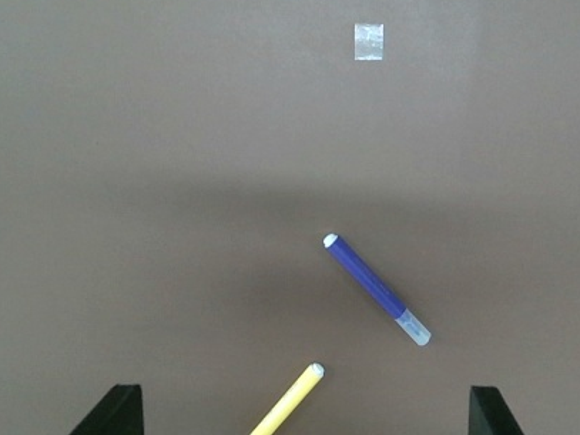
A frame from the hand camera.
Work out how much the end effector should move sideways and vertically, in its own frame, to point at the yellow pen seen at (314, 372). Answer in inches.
Left: 0.6 in / down: 5.3 in.
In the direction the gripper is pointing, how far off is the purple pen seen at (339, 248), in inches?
12.7 in.
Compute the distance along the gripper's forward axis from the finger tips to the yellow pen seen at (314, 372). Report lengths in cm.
33.0 cm.
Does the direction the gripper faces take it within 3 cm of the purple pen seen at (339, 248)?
Yes.
